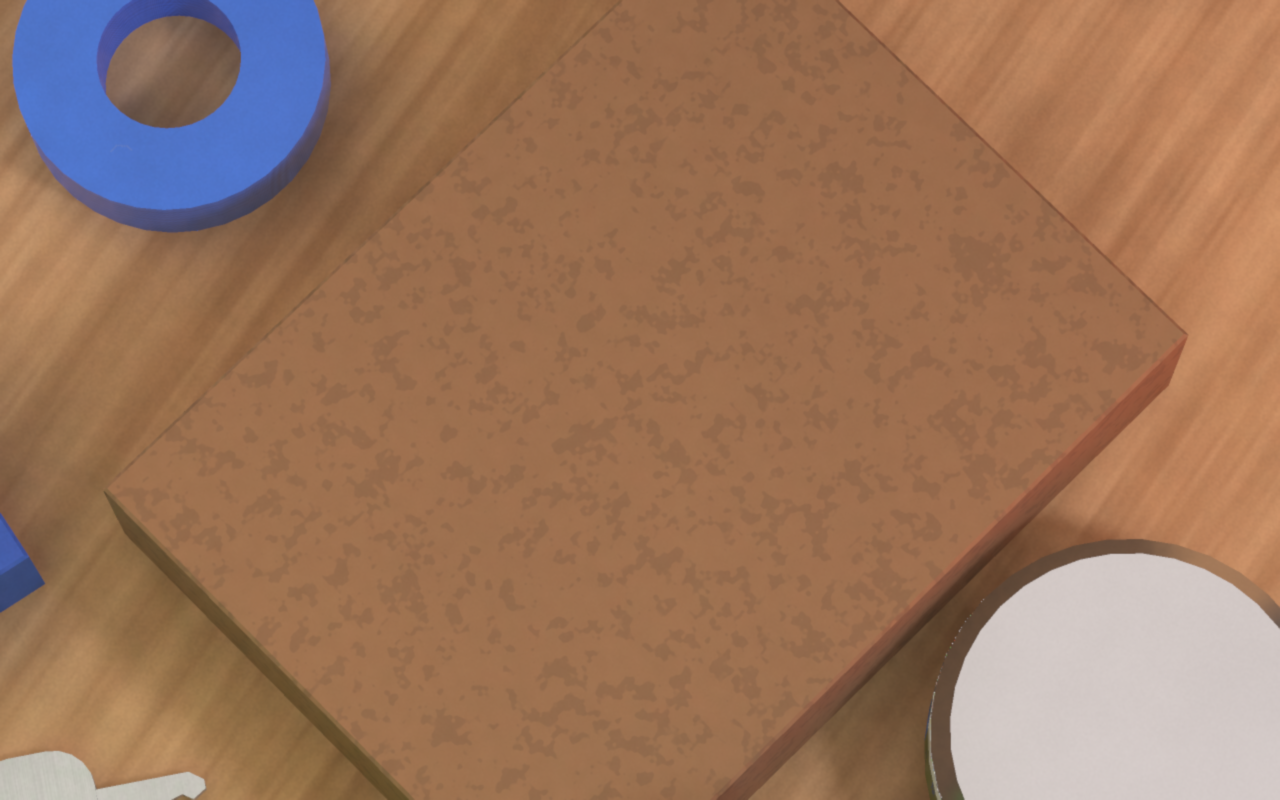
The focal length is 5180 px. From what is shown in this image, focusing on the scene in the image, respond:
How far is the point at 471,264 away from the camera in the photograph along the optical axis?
3.621ft

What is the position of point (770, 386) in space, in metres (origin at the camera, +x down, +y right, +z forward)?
(-0.003, 0.028, 1.097)

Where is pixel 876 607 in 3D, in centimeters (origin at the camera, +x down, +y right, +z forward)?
(4.3, 5.0, 108.6)

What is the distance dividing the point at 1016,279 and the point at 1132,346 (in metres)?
0.028

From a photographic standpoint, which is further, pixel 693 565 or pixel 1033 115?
pixel 1033 115

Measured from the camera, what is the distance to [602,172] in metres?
1.108

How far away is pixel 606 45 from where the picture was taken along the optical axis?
3.658 ft

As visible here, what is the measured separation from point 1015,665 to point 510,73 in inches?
7.16

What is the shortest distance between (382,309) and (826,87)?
10.7 cm

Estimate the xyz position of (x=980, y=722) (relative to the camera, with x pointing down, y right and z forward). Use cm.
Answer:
(6.8, 7.2, 109.3)

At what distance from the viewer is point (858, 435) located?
109.5 cm

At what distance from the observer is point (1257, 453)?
44.94 inches

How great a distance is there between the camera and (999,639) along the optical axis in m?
1.097

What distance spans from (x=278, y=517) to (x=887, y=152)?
0.152 metres

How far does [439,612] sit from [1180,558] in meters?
0.158

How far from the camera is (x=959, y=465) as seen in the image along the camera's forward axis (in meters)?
1.093

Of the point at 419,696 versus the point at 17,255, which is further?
the point at 17,255

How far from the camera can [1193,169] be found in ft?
3.795

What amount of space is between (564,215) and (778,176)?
0.153 ft

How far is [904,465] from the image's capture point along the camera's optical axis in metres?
1.093
